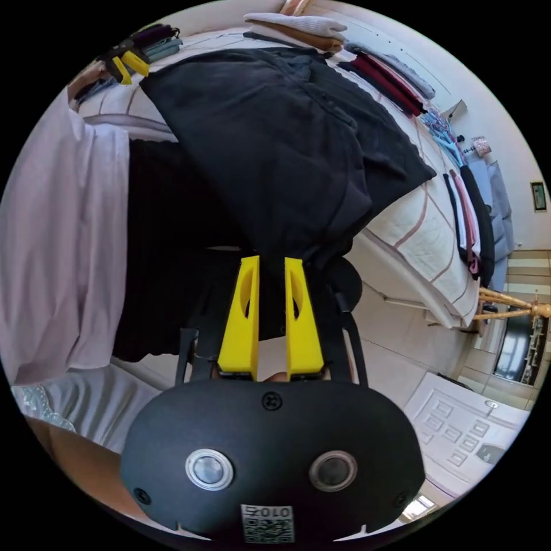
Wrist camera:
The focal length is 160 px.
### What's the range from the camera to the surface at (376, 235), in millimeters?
297

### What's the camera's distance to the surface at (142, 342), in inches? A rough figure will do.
7

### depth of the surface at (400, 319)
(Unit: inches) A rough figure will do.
37

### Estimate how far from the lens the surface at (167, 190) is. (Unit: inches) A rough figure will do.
6

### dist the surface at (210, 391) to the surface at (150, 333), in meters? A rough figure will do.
0.20

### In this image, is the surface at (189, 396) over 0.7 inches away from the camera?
yep

